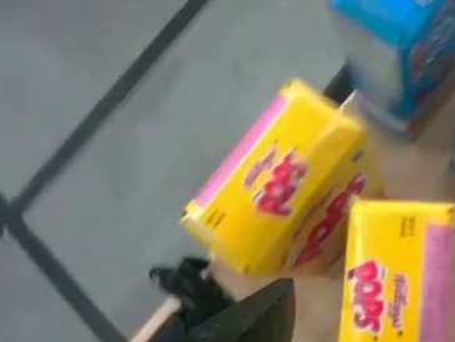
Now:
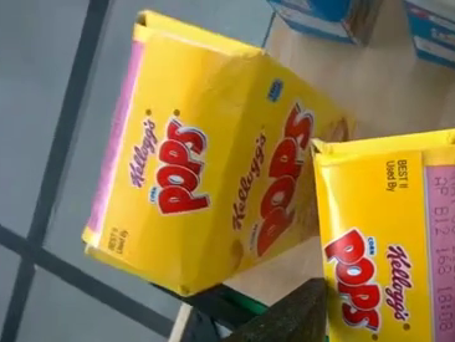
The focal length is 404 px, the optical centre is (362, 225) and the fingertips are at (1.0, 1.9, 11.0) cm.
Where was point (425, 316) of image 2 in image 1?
[414, 327]
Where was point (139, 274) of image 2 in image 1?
[214, 247]
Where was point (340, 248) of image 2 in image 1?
[360, 271]
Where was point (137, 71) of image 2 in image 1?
[277, 114]
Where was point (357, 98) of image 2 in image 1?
[396, 178]
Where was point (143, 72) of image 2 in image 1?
[282, 116]
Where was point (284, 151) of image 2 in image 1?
[340, 198]
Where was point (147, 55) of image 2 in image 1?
[288, 107]
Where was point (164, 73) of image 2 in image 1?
[296, 122]
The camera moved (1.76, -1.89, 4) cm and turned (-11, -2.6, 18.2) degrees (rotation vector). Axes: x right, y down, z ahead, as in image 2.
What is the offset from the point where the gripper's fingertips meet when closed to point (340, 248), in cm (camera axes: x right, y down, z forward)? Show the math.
In image 1: (360, 271)
Lens distortion: small
Corrected for the turn = (360, 271) rotated by (11, 2.6, -18.2) degrees = (380, 190)
Disparity in y = 190 - 248 = -58 px
Pixels from centre = 190 - 225 = -35 px
Depth = (focal length × move down - pixels from centre × move ahead) / disparity = (404 × (-1.89) - (-35) × 4) / (-58) = (-763.56 - (-140)) / (-58) = -623.56 / (-58) = 10.8 cm
Right of the camera = (x - centre x) × depth / focal length = (340 - 362) × 10.8 / 404 = -0.6 cm
Down from the camera = (y - centre y) × depth / focal length = (248 - 225) × 10.8 / 404 = 0.6 cm
From the fingertips = (right, down, depth) - fingertips = (-0.6, 0.6, 10.8) - (1.0, 1.9, 11.0) = (-1.6, -1.3, -0.2) cm
Between the fingers? maybe
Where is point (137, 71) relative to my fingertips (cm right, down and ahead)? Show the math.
In image 1: (277, 114)
Lens distortion: small
Corrected for the turn = (277, 114) rotated by (11, 2.6, -18.2) degrees = (246, 60)
Disparity in x = 246 - 137 = 109 px
Pixels from centre = 246 - 362 = -116 px
Depth = (focal length × move right - pixels from centre × move ahead) / disparity = (404 × 1.76 - (-116) × 4) / 109 = (711.04 - (-464)) / 109 = 1175.04 / 109 = 10.8 cm
Right of the camera = (x - centre x) × depth / focal length = (137 - 362) × 10.8 / 404 = -6.0 cm
Down from the camera = (y - centre y) × depth / focal length = (71 - 225) × 10.8 / 404 = -4.1 cm
From the fingertips = (right, down, depth) - fingertips = (-6.0, -4.1, 10.8) - (1.0, 1.9, 11.0) = (-7.0, -6.0, -0.2) cm
Between the fingers? no
